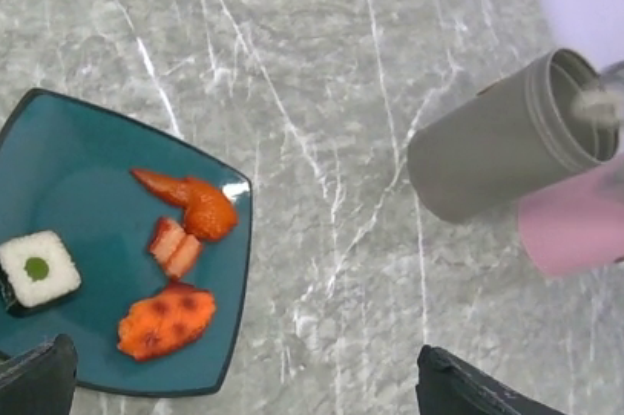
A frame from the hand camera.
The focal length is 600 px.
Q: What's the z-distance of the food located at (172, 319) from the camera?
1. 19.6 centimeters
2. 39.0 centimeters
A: 2
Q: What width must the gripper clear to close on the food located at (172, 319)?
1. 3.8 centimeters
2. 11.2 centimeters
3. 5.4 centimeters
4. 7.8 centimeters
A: 1
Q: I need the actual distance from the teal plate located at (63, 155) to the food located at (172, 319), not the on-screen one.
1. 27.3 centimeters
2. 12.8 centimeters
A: 2
